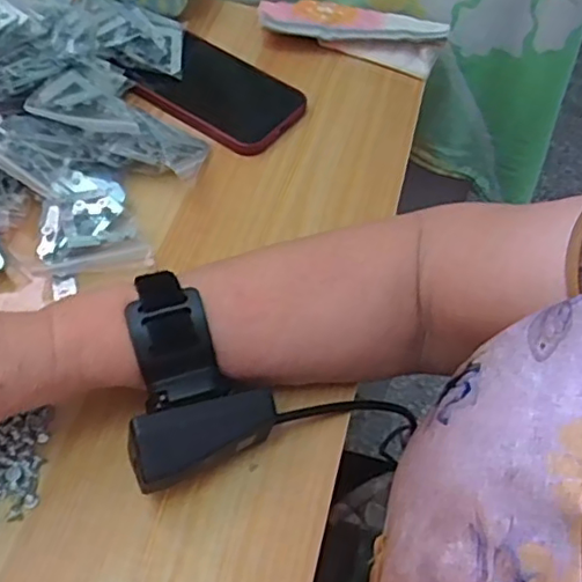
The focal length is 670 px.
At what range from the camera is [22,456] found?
0.34 metres

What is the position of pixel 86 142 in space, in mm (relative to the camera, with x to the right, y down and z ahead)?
(-134, -97, 434)

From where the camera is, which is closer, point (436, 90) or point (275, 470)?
point (275, 470)

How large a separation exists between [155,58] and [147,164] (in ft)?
0.36

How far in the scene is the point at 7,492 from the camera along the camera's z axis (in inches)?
12.79

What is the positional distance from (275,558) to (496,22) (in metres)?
0.46

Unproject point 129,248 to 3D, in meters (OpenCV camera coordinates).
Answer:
(-0.098, -0.026, 0.405)

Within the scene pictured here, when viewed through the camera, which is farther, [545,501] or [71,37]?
[71,37]

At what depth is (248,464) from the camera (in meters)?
0.34

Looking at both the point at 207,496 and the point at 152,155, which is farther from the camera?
the point at 152,155

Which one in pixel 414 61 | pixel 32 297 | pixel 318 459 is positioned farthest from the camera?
pixel 414 61

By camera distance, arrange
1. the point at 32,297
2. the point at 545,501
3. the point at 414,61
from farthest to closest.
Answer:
the point at 414,61, the point at 32,297, the point at 545,501

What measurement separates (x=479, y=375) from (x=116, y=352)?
161mm

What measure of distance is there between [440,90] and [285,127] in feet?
0.65

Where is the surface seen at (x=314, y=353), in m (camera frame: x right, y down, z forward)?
(0.012, 0.031, 0.335)

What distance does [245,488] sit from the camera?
0.34 metres

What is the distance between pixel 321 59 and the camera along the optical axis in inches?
21.29

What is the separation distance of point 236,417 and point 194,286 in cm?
6.7

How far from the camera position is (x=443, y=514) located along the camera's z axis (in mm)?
223

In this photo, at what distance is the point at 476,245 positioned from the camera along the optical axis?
32.3cm

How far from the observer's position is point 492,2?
1.758 ft

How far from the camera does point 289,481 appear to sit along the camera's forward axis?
341 millimetres

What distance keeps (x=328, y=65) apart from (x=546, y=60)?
0.18 m
